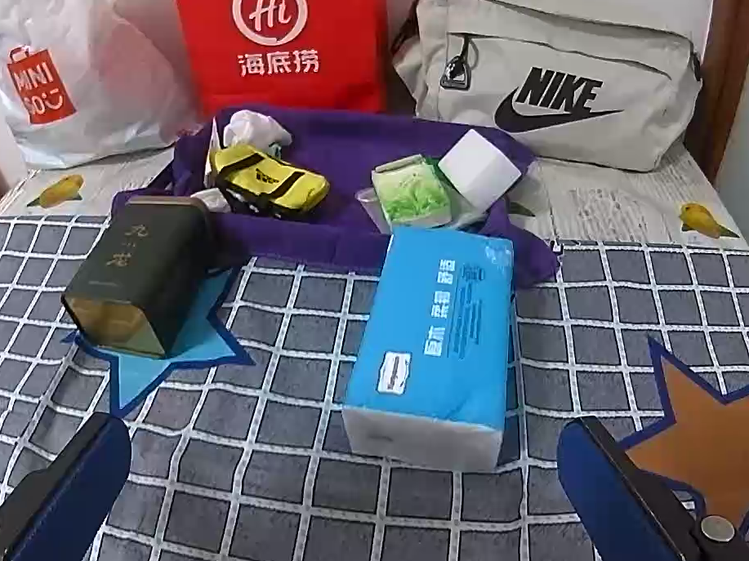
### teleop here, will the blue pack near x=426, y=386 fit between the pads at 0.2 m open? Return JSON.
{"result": true}

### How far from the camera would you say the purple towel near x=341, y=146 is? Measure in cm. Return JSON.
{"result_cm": 55.1}

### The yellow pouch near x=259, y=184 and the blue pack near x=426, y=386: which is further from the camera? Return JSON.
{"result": "yellow pouch"}

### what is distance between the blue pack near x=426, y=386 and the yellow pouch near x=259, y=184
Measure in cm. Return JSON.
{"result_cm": 26.1}

